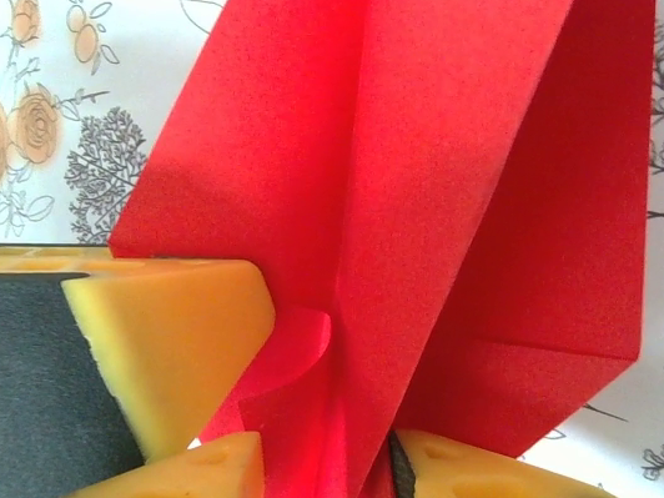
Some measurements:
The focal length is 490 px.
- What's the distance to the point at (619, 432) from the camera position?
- I'd estimate 3.8 in.
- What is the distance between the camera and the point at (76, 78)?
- I'd estimate 6.7 in.
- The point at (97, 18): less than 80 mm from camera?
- Nope.
